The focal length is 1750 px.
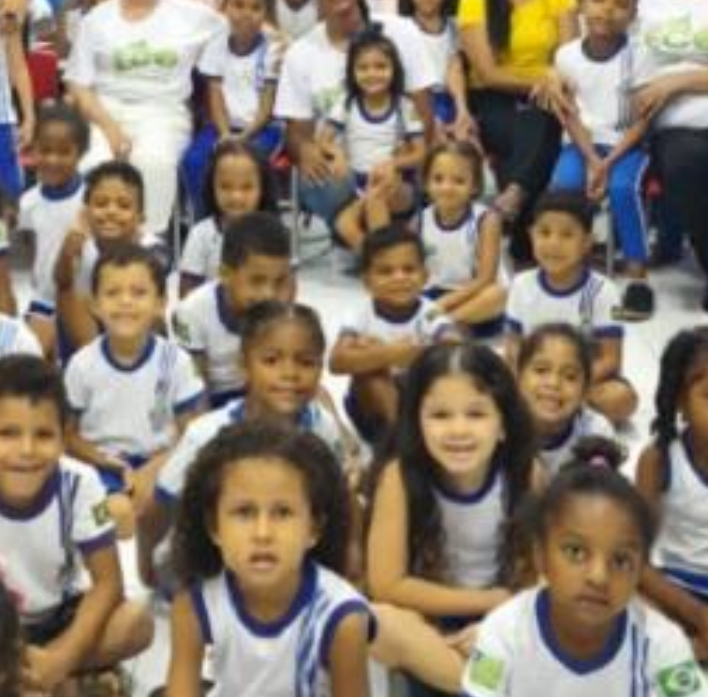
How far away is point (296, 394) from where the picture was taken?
9.83 feet

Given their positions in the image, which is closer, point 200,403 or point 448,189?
point 200,403

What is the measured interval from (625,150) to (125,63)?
158cm

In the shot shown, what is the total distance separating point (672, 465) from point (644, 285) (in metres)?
2.56

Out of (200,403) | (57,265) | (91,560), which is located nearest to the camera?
(91,560)

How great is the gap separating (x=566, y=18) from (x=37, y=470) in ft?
11.5

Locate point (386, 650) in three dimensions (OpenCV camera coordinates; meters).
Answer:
(0.05, 0.46, 2.67)

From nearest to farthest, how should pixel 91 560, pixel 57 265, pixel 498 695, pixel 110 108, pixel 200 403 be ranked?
pixel 498 695, pixel 91 560, pixel 200 403, pixel 57 265, pixel 110 108

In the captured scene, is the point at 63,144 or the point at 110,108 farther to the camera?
the point at 110,108

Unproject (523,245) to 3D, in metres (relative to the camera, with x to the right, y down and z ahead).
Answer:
(0.55, -0.33, 5.75)

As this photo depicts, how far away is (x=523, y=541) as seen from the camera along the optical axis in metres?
2.38

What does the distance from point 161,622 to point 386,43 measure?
110 inches

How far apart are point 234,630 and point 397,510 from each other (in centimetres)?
55

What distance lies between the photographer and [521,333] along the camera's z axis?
4.00m

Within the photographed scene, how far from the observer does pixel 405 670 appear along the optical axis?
2675 mm

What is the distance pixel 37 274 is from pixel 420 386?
6.35 ft

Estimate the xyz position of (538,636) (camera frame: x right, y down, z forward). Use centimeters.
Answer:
(22, 35, 216)

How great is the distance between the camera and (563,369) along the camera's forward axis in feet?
9.99

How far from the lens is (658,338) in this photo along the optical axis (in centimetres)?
508

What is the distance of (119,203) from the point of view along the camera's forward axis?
4.02m

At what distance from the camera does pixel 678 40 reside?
5.38 m

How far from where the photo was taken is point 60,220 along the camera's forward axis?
173 inches

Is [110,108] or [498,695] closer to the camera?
[498,695]
